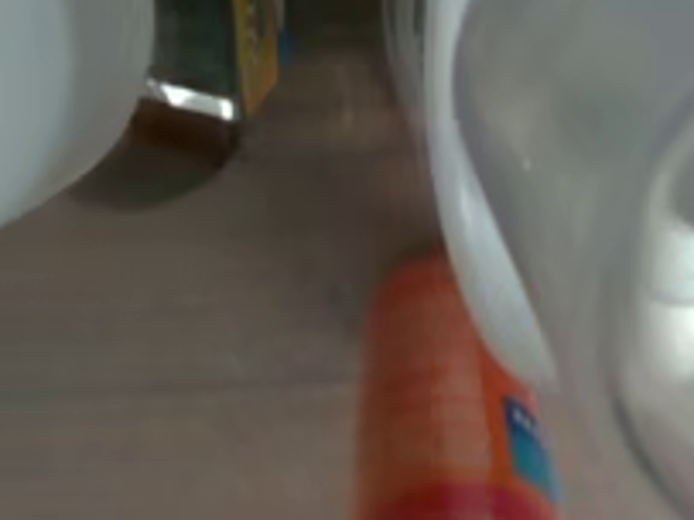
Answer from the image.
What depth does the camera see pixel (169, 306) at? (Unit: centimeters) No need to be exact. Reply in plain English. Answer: In this image, the depth of pixel (169, 306) is roughly 20 cm.
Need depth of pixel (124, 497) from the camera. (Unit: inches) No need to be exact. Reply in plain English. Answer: The estimated depth of pixel (124, 497) from the camera is 8 in.
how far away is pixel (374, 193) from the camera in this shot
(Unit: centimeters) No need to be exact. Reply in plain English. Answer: From the lens, pixel (374, 193) is about 19 cm away.
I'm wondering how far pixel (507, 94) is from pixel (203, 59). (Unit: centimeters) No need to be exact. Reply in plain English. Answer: Straight-line distance, pixel (203, 59) to pixel (507, 94): 5 cm.
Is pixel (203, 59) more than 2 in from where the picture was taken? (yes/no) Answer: Yes.
